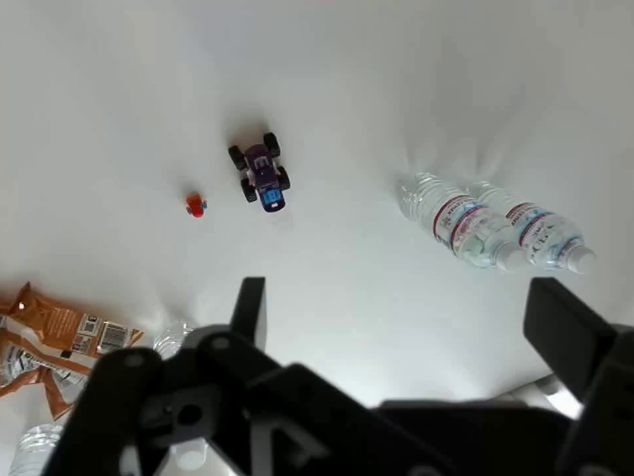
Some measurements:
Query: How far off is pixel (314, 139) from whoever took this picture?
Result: 22.0 in.
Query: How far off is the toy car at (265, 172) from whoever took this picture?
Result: 20.2 in.
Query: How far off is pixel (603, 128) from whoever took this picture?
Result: 26.7 in.
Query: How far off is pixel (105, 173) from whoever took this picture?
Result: 19.9 in.
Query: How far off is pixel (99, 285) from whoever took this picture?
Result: 21.7 in.
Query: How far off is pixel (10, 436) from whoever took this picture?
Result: 23.6 in.
